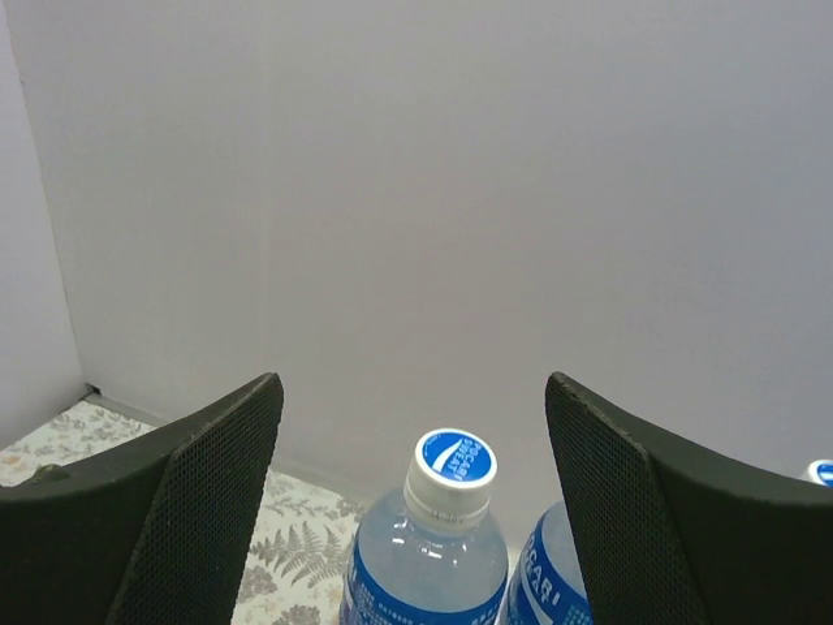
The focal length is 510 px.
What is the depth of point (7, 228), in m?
0.743
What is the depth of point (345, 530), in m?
0.732
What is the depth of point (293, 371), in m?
0.771
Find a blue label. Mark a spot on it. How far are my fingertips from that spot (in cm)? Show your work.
Where the fingertips would meet: at (412, 384), depth ≈ 14.9 cm
Blue label: at (458, 456), depth ≈ 18.0 cm
Ahead = object depth - fingertip depth = 18.0 - 14.9 = 3.1 cm
Right of the fingertips ≈ 1.6 cm
Down from the fingertips ≈ 3.0 cm
Straight-line distance = √(ahead² + right² + down²) = √(3.1² + 1.6² + 3.0²) = 4.6 cm
